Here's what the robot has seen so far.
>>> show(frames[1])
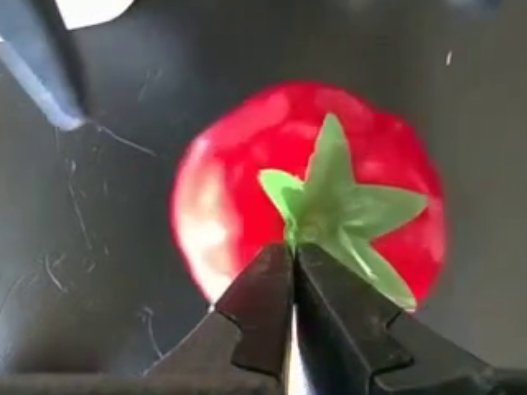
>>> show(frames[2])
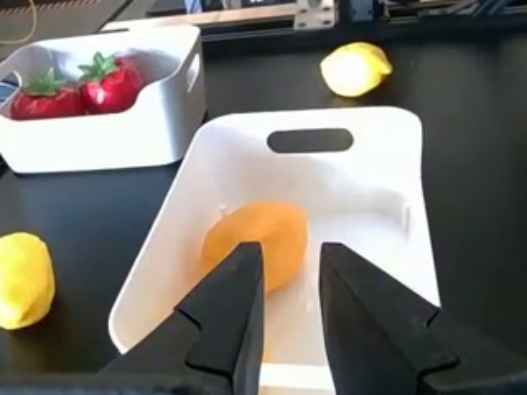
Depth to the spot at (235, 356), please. 6.2 centimetres
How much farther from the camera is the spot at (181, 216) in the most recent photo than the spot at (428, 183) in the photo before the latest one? 17.6 centimetres
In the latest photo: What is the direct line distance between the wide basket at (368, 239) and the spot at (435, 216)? 5.3 centimetres
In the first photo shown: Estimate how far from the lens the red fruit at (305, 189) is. 11.4 centimetres
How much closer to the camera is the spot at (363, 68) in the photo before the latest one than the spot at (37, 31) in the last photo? 324.6 centimetres
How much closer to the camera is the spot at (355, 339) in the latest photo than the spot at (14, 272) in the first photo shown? 17.6 centimetres
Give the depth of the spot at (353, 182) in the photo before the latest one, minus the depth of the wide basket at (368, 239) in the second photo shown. -24.0 centimetres
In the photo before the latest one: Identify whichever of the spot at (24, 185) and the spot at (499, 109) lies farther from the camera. the spot at (24, 185)
